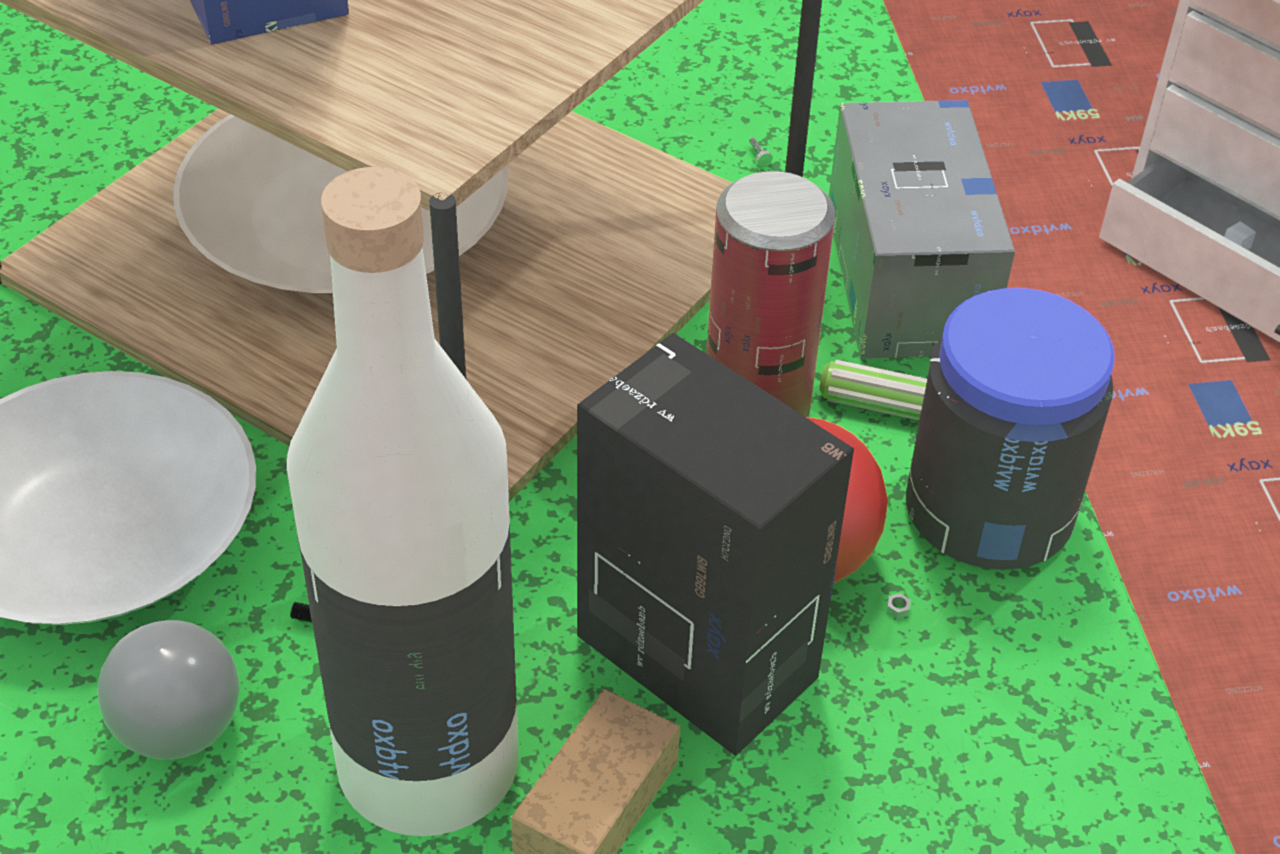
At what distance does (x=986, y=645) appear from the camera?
836 mm

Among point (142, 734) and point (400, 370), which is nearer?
point (400, 370)

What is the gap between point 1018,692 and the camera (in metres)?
0.819

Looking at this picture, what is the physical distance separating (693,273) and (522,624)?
24.1 centimetres

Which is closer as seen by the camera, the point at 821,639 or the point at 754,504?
the point at 754,504

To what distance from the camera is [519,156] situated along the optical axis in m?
1.054

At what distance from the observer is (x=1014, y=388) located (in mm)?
790

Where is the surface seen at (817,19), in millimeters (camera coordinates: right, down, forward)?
(88, -203, 935)

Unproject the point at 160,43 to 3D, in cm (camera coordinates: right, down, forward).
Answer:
(-20.0, -16.0, 78.6)

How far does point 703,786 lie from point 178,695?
217mm

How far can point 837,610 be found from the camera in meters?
0.848

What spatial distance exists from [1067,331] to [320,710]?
0.361 m

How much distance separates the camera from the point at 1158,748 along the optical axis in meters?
0.800

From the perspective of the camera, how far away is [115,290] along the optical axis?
38.18 inches

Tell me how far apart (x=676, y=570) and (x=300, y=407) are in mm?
258

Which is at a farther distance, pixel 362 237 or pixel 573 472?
pixel 573 472

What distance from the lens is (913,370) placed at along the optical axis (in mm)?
955
